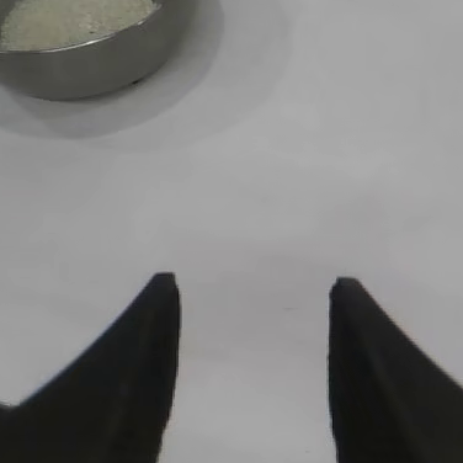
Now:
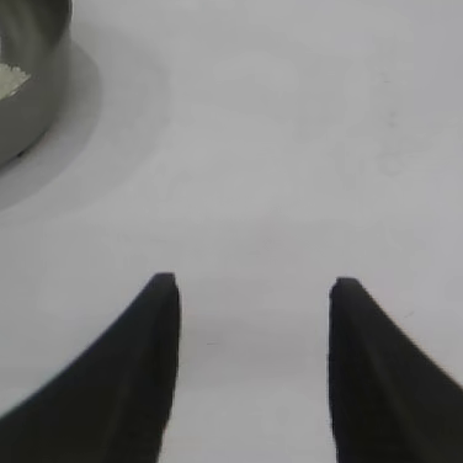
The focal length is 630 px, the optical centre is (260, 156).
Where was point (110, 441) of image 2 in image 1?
on the gripper
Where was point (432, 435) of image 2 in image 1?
on the gripper
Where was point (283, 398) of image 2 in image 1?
hidden
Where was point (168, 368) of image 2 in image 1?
on the gripper
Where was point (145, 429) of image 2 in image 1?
on the gripper
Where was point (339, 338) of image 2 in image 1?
on the gripper
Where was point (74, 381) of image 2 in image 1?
on the gripper
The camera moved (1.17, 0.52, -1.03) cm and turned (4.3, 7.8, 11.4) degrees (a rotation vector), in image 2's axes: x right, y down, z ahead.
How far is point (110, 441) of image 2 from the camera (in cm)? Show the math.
In image 1: it moves with the camera, so can't triangulate
Depth ≈ 7.0 cm
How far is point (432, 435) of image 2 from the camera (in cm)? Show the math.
In image 1: it moves with the camera, so can't triangulate
Depth ≈ 7.2 cm
